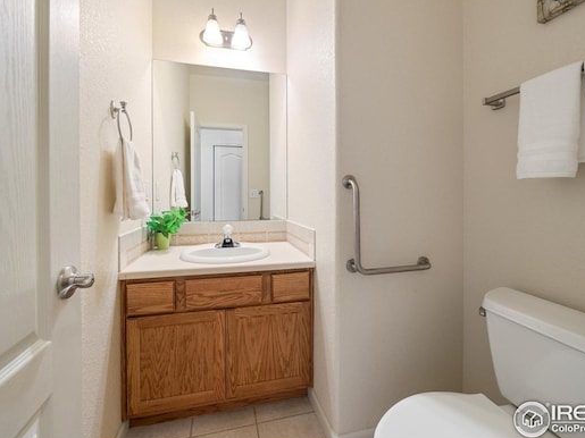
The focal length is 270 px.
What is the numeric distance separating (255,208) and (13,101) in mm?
1559

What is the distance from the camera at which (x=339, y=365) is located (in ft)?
3.87

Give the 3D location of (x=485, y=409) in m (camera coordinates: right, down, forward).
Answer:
(0.59, 0.58, 0.84)

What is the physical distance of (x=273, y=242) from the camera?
1.95 meters

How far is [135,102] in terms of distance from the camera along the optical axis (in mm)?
1445

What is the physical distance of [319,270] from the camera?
1367mm

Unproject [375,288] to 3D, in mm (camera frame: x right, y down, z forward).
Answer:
(368, 310, 1211)

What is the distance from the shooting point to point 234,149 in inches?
76.7

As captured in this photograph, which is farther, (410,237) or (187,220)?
(187,220)

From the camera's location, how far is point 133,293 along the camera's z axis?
4.06 ft

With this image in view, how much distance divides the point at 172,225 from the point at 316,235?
0.92m

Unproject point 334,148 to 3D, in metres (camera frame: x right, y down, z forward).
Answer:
(0.18, -0.30, 1.15)

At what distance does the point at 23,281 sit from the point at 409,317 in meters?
1.33

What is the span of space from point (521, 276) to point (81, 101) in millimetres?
1723

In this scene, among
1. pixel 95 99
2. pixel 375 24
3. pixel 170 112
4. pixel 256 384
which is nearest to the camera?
pixel 95 99

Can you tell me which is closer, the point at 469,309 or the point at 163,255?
the point at 469,309

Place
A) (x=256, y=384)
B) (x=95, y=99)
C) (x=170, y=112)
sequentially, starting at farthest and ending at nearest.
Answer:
(x=170, y=112)
(x=256, y=384)
(x=95, y=99)

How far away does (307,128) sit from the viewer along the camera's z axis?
1497 millimetres

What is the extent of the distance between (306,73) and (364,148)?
2.19ft

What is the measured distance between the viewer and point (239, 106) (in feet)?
6.38

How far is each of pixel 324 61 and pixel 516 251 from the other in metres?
1.16

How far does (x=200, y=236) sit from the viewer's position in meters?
1.87
